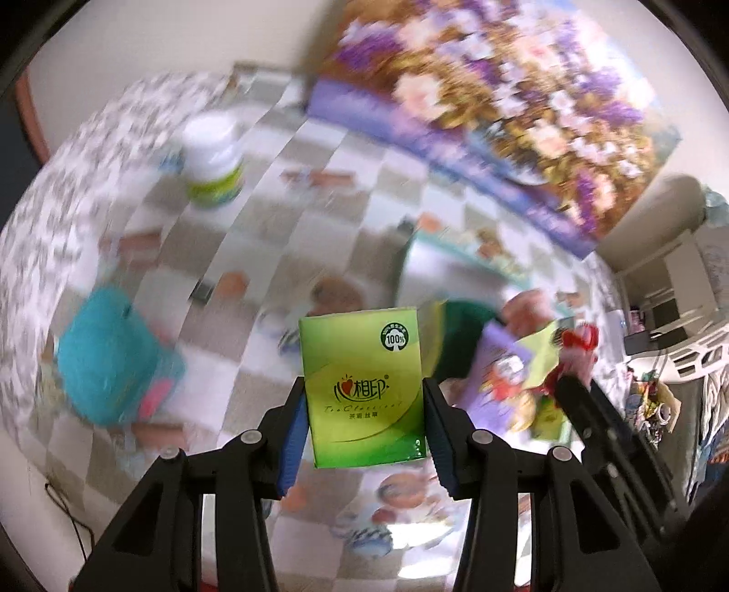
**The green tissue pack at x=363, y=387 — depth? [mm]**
Around 103 mm.

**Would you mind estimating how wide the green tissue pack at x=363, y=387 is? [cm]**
Around 4.5 cm.

